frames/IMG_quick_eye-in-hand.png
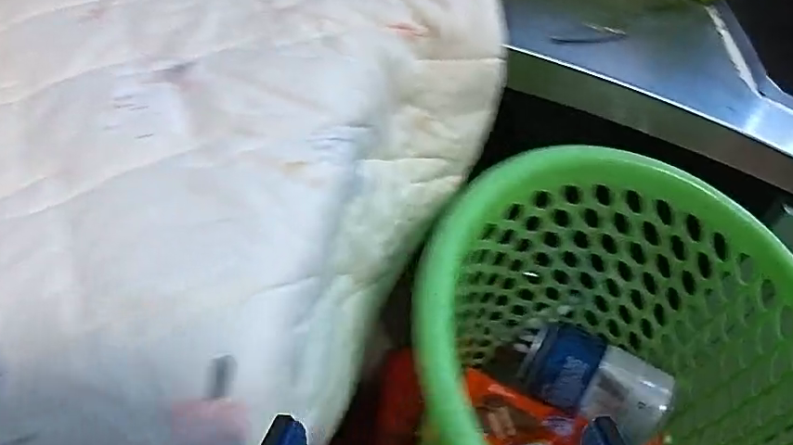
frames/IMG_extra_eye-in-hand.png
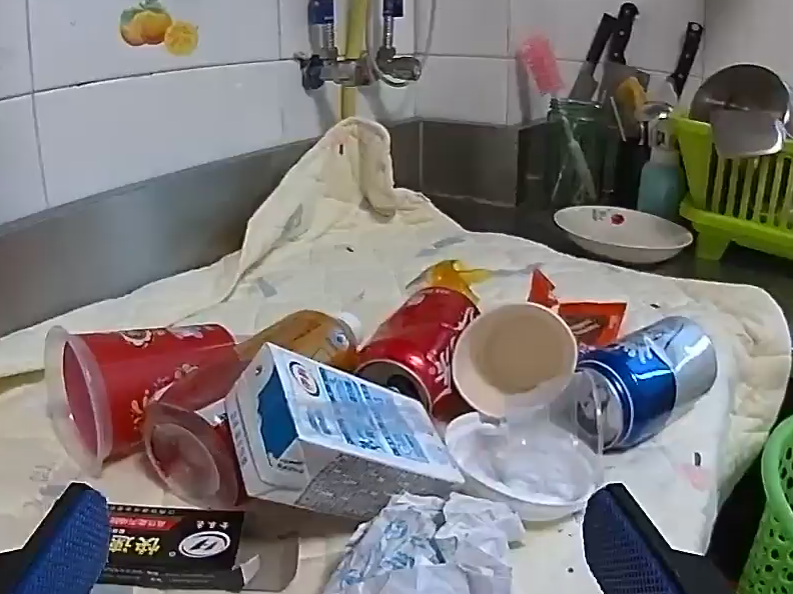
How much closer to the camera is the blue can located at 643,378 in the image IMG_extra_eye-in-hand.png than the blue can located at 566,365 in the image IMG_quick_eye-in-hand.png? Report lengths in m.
0.063 metres.
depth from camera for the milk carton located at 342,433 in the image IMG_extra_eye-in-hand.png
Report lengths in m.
0.272 metres.
